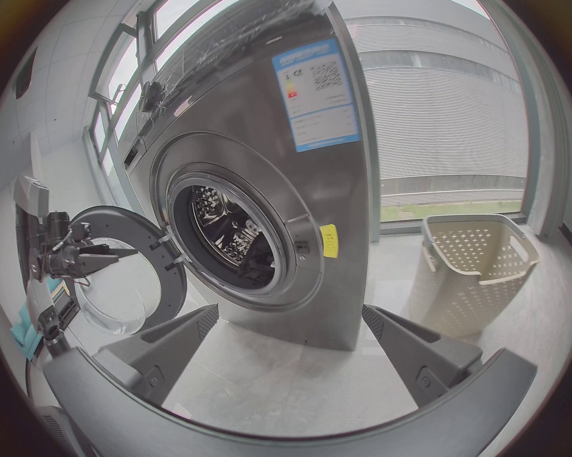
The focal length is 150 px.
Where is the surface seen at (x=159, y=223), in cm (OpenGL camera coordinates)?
(-37.9, 1.4, -38.2)

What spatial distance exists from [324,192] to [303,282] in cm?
17.9

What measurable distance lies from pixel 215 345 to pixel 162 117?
0.805m

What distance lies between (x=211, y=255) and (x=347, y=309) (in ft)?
1.301

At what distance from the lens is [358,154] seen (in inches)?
5.53

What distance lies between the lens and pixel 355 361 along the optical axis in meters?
0.381

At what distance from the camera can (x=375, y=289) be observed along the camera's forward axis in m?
0.602

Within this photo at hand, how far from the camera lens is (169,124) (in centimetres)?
18.6

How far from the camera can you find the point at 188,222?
37.7cm

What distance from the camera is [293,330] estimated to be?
421mm

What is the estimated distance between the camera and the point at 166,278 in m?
0.371

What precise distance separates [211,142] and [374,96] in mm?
814

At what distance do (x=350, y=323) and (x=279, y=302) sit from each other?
0.174 m

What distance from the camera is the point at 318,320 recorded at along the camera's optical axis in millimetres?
339

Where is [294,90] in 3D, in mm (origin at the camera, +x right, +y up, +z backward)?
(8, 140, -124)

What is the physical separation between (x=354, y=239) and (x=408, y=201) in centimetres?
87.2

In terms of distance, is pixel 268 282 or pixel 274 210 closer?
pixel 274 210

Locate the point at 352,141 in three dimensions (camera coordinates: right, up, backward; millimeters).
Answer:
(65, 87, -136)

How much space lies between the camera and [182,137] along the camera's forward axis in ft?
0.648

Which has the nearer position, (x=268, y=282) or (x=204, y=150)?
(x=204, y=150)

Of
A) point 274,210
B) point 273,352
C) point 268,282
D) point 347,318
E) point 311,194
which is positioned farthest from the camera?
point 273,352

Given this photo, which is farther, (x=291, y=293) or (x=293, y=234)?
(x=291, y=293)

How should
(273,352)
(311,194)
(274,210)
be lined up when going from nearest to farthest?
(311,194) → (274,210) → (273,352)
